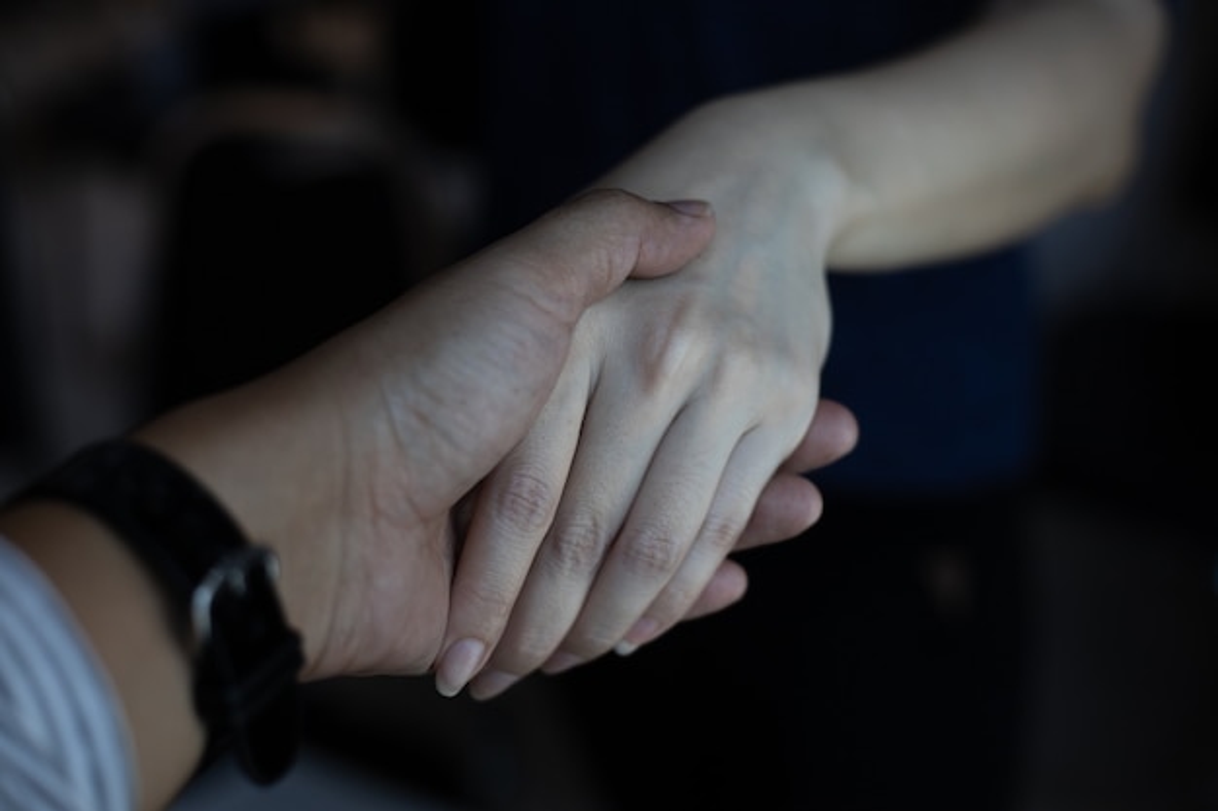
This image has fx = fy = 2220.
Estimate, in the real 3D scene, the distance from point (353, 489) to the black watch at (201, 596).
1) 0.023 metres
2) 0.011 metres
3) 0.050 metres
3) 0.050 metres
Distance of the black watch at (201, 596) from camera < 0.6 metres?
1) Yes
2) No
1) Yes
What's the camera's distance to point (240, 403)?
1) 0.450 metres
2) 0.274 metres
1) 0.450 metres
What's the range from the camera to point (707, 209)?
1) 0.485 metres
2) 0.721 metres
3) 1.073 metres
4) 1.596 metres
1) 0.485 metres
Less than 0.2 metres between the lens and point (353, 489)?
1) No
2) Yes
1) No
